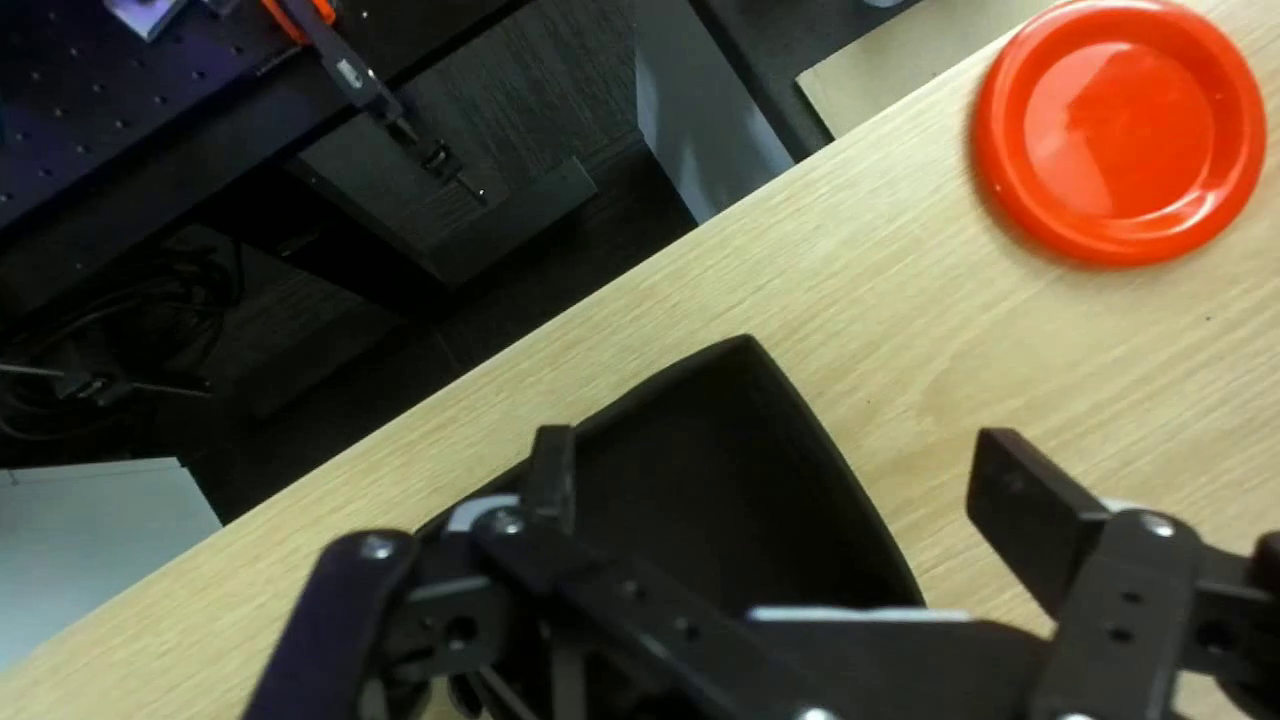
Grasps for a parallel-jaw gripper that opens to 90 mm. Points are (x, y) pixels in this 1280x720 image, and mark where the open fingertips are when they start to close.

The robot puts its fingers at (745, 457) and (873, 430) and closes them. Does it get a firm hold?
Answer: Yes

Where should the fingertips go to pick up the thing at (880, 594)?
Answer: [[750, 458], [833, 380]]

